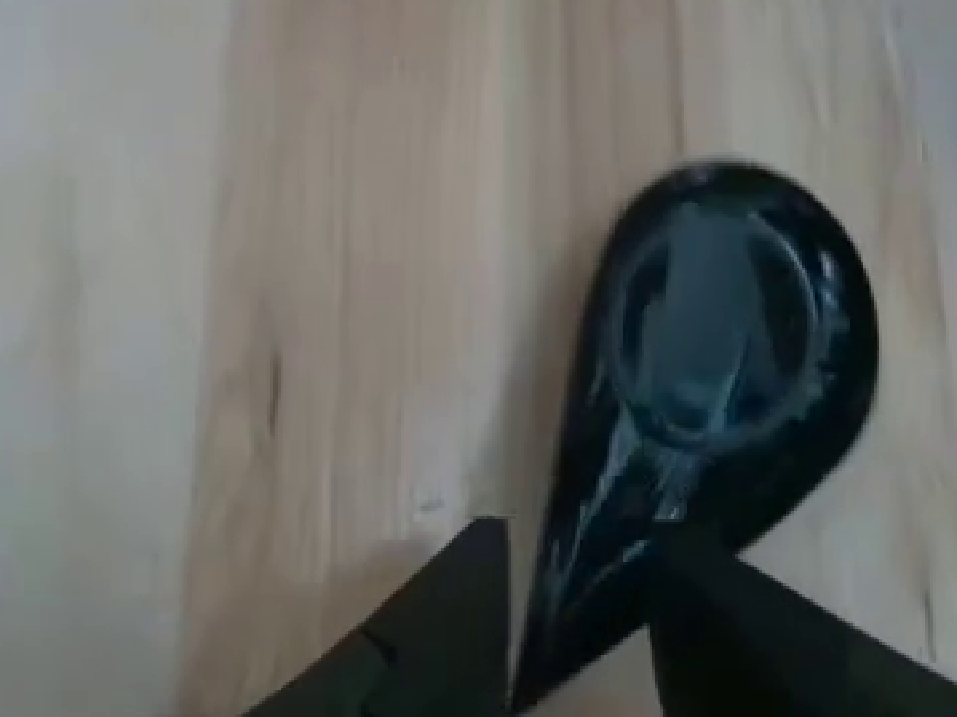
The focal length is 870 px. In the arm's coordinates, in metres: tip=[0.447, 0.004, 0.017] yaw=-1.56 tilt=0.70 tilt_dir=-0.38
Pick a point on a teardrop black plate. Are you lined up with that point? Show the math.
Teardrop black plate: pixel (709, 362)
Going straight down, the gripper lands at: (576, 558)
Error right in the image ≈ 0.020 m
Error up in the image ≈ 0.028 m
Image right, in the arm's axes = (cos(yaw), sin(yaw)) = (cos(-1.56), sin(-1.56)) = (0.011, -1.000)
Image up, in the arm's axes = (-sin(yaw), cos(yaw)) = (1.000, 0.011)
Move = error right * image right + error up * image up = 0.020 * (0.011, -1.000) + 0.028 * (1.000, 0.011) = (0.028, -0.020) m
Goal = tip + move = (0.447, 0.004) + (0.028, -0.020) = (0.475, -0.016) m
Distance to move = sqrt(0.028^2 + (-0.020)^2) = 0.034 m
Lined up (within 0.02 m)? 0.034 >= 0.02, so no
